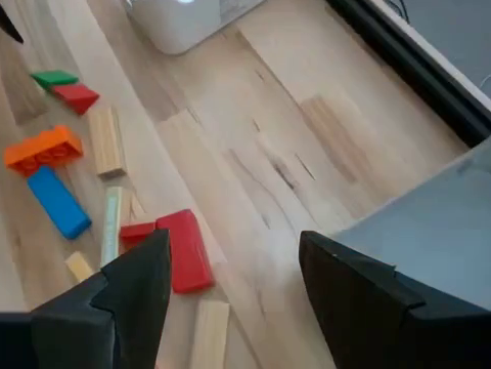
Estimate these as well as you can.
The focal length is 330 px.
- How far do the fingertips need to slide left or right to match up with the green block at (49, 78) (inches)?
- 7.3 in left
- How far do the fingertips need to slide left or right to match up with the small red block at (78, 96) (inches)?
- 5.8 in left
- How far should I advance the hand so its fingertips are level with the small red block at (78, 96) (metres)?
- 0.264 m
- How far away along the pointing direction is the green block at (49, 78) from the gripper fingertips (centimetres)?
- 28.4 cm
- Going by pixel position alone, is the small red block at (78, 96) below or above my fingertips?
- above
